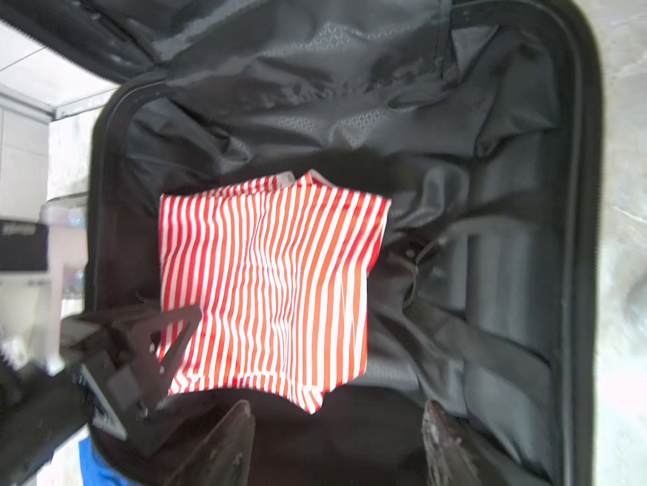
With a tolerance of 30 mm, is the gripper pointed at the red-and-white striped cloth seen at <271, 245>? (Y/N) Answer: N.
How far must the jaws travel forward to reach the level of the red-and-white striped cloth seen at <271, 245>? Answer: Roughly 165 mm ahead of the tips.
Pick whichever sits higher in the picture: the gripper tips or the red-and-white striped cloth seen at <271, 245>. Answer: The red-and-white striped cloth seen at <271, 245> is higher in the picture.
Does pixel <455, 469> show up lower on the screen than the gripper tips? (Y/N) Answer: Y.
